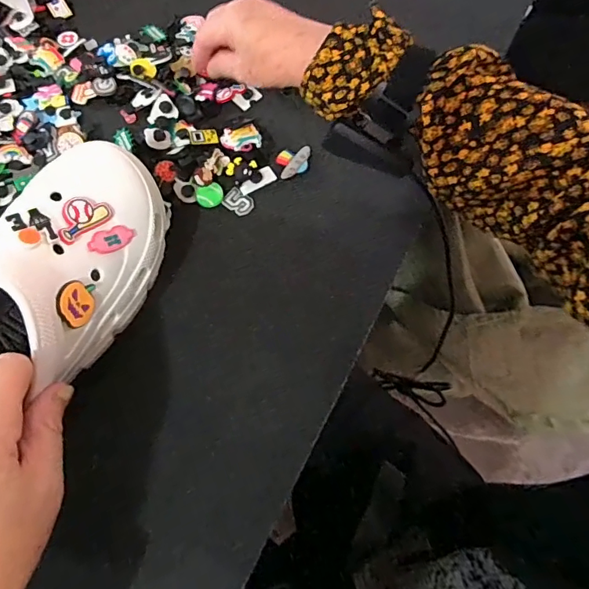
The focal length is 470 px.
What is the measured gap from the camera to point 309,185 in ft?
1.344

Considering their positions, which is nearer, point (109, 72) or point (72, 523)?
point (72, 523)

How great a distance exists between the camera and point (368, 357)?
109.1cm

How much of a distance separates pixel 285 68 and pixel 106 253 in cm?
18.4

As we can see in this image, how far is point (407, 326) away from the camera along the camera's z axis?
3.500 ft

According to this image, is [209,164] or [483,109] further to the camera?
[209,164]

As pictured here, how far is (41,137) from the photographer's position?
383 millimetres

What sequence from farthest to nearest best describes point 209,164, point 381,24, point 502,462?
point 502,462 > point 209,164 > point 381,24

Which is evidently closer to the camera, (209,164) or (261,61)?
(261,61)

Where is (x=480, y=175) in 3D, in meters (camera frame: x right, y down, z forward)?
(0.120, -0.082, 0.312)

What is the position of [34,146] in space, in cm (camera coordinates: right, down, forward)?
(-23.8, -13.5, 38.2)

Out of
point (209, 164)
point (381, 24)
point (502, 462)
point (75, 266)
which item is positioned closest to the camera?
point (75, 266)

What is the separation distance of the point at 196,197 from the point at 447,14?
373 mm

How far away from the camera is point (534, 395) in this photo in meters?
0.995

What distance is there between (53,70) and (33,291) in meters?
0.309

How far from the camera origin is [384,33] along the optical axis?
300mm

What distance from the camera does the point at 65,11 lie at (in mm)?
436

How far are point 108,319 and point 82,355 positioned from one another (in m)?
0.026

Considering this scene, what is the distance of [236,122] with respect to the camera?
40.5 cm

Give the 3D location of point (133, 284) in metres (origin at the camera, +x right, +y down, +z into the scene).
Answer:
(-0.108, -0.009, 0.303)

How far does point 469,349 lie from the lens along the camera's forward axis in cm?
101.0

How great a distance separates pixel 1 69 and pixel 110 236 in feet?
0.945

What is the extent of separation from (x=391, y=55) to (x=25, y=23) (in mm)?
394
